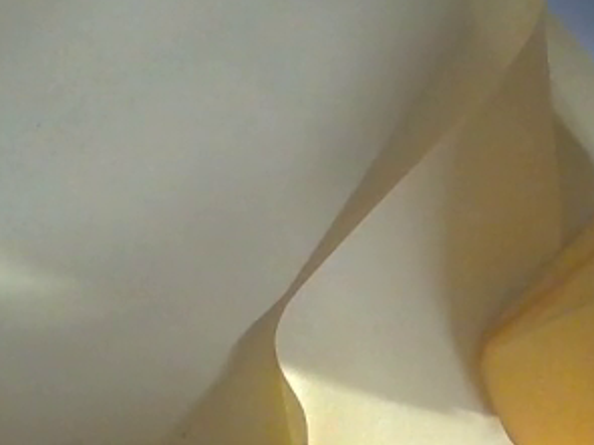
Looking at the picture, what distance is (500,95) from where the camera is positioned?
0.369ft

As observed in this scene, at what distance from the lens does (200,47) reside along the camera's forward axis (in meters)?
0.102

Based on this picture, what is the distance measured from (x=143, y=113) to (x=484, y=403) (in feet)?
0.189

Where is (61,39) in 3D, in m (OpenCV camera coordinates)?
(-0.029, -0.023, 0.097)

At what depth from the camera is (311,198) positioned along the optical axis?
103 millimetres

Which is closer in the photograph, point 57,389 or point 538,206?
point 57,389

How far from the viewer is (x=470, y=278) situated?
10.7 centimetres

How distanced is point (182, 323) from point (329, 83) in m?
0.037

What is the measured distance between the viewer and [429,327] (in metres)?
0.104

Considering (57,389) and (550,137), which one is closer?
(57,389)

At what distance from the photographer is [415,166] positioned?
0.107 metres

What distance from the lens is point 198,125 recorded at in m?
0.100

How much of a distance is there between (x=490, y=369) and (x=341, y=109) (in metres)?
0.039

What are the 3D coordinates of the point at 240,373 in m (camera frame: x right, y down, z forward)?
(-0.007, 0.018, 0.097)

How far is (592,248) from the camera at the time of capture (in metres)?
0.096

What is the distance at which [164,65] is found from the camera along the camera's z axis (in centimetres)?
10.0

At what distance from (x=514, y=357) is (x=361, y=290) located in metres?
0.020

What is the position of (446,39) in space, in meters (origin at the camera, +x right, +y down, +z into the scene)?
(0.021, -0.026, 0.112)

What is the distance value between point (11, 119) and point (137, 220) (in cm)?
1.9
